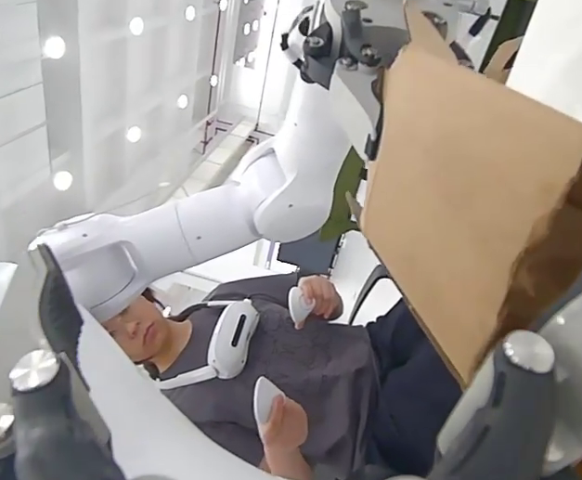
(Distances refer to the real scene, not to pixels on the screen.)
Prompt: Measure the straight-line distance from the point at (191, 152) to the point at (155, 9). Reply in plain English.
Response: About 2.23 meters, straight-line.

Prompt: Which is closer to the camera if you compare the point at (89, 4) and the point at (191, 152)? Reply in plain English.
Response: The point at (89, 4) is nearer.

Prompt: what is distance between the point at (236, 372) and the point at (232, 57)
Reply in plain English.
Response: 7.32 meters or so.

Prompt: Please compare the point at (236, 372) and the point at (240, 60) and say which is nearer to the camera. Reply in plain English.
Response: the point at (236, 372)

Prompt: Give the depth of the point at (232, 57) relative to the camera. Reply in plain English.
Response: 7.31 meters or so.

